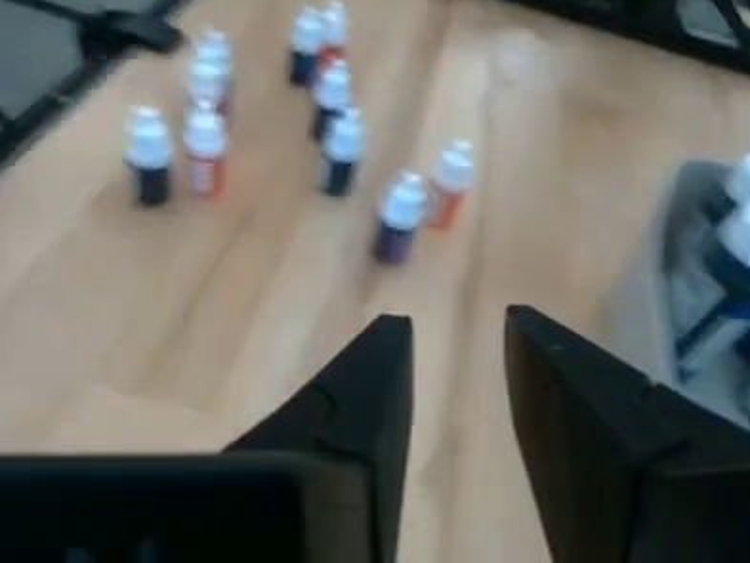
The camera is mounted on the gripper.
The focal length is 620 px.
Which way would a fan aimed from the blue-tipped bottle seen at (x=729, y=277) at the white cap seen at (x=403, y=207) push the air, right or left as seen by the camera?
Left
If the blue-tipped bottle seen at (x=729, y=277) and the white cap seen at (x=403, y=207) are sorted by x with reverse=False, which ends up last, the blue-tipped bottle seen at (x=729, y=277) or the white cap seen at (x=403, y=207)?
The blue-tipped bottle
